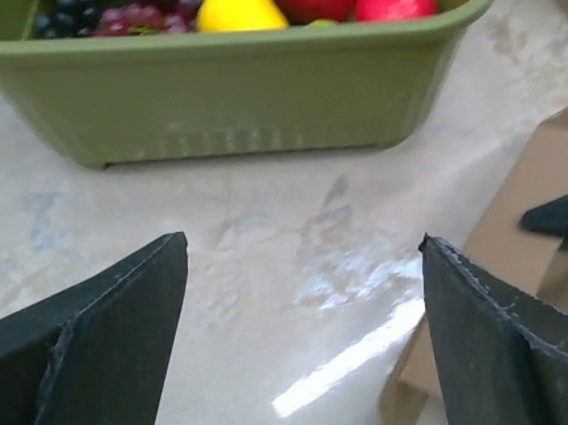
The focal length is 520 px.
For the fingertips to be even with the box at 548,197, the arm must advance 11.0cm.
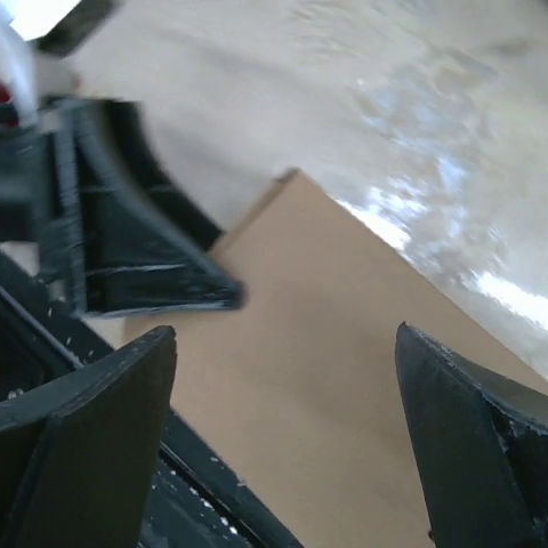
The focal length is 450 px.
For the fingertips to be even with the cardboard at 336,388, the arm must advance 2.2cm.
